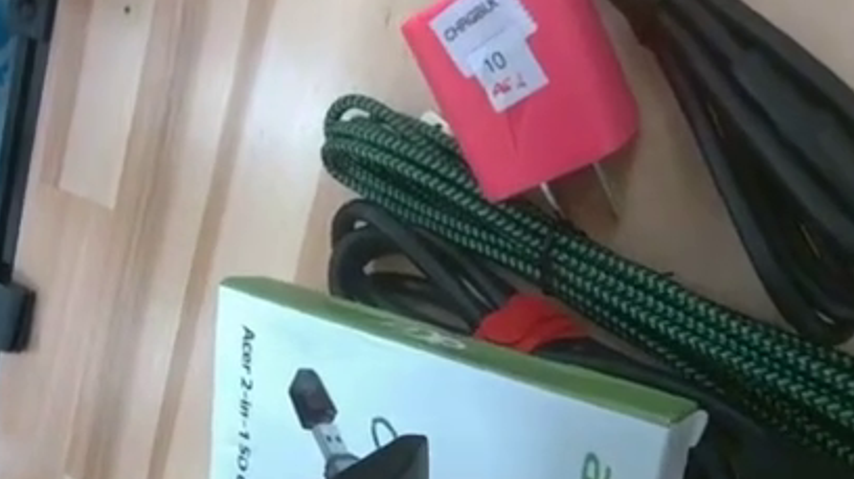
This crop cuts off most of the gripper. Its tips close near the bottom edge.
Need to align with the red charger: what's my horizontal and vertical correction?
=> 12 millimetres to the left; 64 millimetres up
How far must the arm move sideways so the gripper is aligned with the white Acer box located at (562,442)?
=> 3 millimetres to the left
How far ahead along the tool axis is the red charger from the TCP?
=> ~40 millimetres
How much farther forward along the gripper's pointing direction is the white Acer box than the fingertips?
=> ~5 millimetres
